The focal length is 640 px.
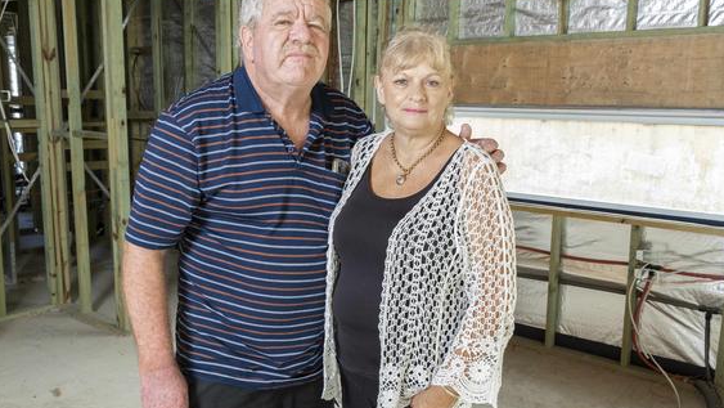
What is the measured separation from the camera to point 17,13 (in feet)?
17.6

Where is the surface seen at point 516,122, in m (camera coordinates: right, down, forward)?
(0.86, -0.45, 3.61)

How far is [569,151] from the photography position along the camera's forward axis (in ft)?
11.2

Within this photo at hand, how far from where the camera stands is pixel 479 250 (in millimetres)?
1242

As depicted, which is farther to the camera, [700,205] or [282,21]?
[700,205]

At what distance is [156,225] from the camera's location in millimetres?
1270

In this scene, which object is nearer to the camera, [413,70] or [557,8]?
[413,70]

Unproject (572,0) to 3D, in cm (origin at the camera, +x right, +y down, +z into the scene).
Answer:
(112, -108, 343)

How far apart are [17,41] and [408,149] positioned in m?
5.06

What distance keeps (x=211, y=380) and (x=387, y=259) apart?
49 centimetres

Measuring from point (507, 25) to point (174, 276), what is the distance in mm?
3037

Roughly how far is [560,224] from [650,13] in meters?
1.17

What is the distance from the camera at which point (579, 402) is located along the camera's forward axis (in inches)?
122

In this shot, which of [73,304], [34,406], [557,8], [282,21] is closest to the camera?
[282,21]

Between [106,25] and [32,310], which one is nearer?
[106,25]

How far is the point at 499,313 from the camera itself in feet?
4.12

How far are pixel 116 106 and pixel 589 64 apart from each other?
8.14 feet

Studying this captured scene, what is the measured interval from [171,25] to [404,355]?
199 inches

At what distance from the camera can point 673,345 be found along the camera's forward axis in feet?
11.1

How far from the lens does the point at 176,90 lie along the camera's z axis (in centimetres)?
577

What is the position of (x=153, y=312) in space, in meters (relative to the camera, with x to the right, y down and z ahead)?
(-0.44, 0.23, 1.34)

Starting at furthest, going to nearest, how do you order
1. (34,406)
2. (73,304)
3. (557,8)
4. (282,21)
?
(73,304), (557,8), (34,406), (282,21)

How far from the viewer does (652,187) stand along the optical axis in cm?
321
